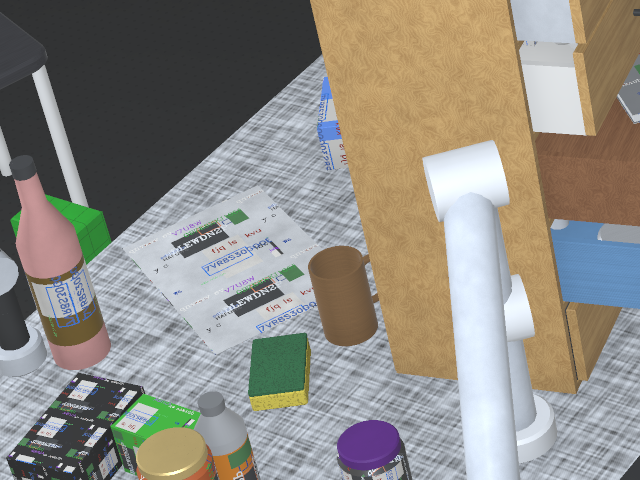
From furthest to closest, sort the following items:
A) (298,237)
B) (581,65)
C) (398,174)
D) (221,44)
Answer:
(221,44), (298,237), (398,174), (581,65)

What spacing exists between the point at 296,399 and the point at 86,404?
25.5 centimetres

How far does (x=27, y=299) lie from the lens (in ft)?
15.842

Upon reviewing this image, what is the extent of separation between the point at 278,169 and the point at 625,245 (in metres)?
0.772

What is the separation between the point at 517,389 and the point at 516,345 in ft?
0.195

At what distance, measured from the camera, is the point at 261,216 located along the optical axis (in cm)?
338.3

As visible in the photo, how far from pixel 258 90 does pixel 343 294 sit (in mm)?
2234

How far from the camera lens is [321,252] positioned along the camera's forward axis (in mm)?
3110

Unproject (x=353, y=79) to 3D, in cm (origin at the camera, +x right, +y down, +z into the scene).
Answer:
(3.7, -18.0, 279.4)

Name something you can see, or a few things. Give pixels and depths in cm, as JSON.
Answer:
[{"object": "sponge", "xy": [279, 372], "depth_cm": 305.9}, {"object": "box", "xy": [76, 433], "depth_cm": 298.7}]

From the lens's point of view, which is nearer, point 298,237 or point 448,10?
point 448,10

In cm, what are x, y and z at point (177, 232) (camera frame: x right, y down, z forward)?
(-19.3, -1.0, 339.1)

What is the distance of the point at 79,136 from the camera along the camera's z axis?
17.262 feet

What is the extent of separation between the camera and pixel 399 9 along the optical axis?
2.707 metres

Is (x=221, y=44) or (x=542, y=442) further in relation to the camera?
(x=221, y=44)

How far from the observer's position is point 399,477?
2.794 m

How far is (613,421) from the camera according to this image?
2.913 m

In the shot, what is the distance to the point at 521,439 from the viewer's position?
2.866m
